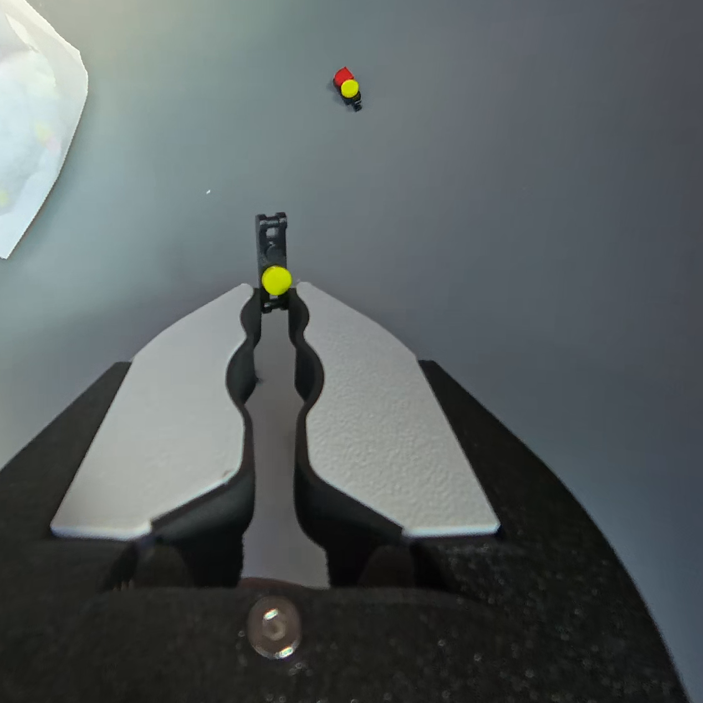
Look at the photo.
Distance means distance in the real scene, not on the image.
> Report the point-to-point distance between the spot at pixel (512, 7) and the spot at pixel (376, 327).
~20.9 centimetres
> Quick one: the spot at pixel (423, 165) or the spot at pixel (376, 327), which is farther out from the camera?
the spot at pixel (423, 165)
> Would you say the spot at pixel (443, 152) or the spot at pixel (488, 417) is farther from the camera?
the spot at pixel (443, 152)
